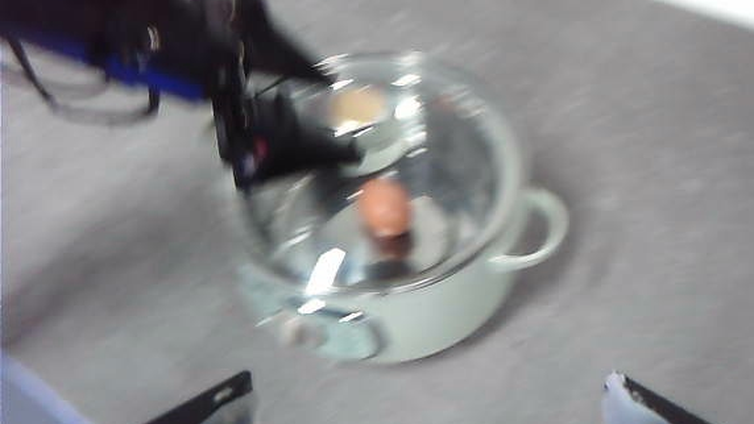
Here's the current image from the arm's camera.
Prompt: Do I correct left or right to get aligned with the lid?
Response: left

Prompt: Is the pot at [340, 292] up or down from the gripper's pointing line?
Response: down

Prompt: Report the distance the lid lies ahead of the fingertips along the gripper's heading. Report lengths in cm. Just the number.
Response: 36.6

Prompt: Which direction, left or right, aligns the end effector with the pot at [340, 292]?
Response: left

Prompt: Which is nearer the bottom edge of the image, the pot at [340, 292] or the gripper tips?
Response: the gripper tips

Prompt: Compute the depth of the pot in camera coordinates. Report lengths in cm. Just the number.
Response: 39.9

